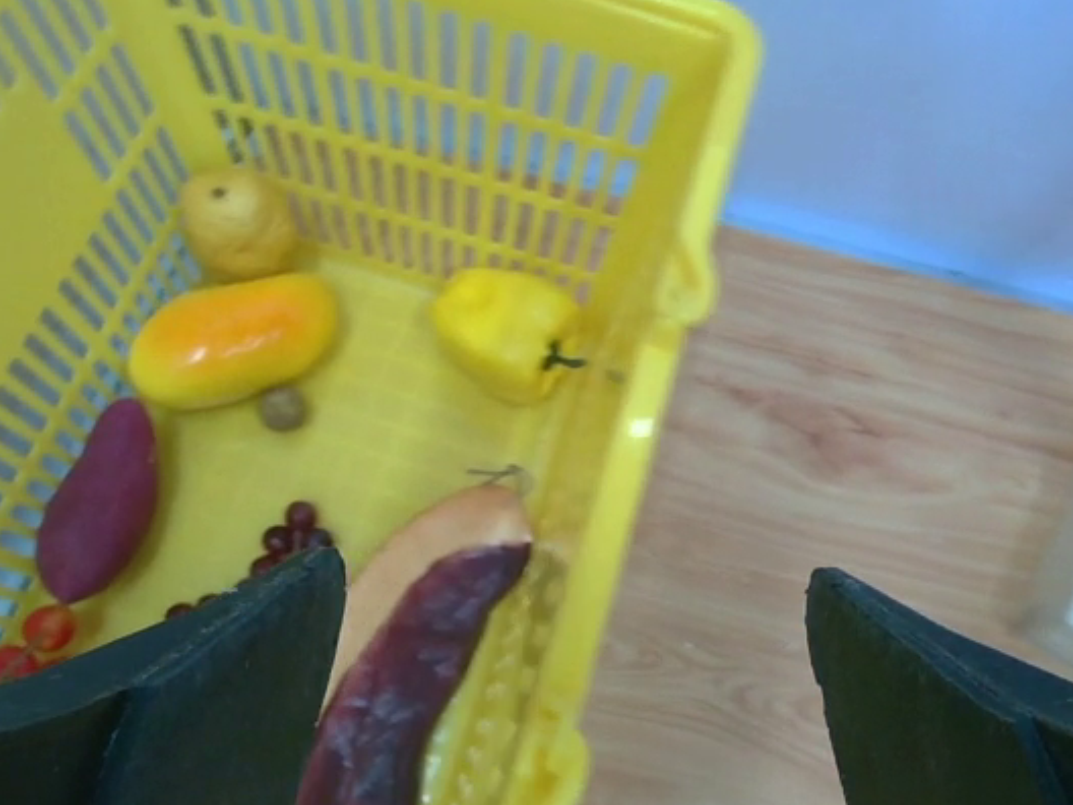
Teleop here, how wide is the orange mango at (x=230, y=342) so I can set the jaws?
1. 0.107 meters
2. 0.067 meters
2
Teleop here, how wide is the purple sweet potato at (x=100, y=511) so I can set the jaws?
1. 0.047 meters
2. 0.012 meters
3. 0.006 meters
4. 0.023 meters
1
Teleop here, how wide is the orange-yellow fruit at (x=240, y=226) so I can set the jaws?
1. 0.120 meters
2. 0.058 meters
2
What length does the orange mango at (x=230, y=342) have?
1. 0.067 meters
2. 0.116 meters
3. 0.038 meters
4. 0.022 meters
2
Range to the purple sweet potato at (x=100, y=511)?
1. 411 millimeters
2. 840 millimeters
1
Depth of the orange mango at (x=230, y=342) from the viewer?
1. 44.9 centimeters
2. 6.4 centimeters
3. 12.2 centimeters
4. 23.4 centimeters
1
